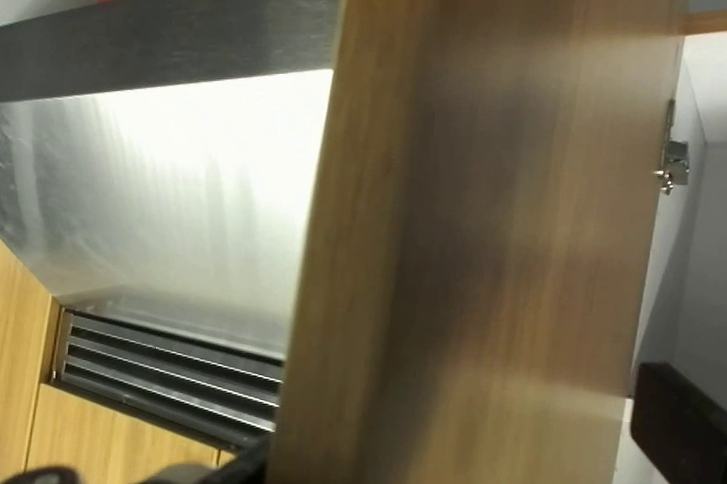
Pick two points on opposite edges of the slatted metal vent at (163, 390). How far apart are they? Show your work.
True size ~ 12.3 cm
Edge pixels: (156, 421), (178, 335)
Size in the image = sqrt((178 - 156)**2 + (421 - 335)**2) = 89 px
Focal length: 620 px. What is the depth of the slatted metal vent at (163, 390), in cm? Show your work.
Distance from the camera = focal length * true size / size in the image = 620 * 12.3 / 89 = 85.7 cm
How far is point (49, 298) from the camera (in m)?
0.984
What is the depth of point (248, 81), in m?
0.407
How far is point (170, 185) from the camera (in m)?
0.565
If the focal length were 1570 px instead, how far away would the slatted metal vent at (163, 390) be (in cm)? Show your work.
Distance from the camera = focal length * true size / size in the image = 1570 * 12.3 / 89 = 217.0 cm
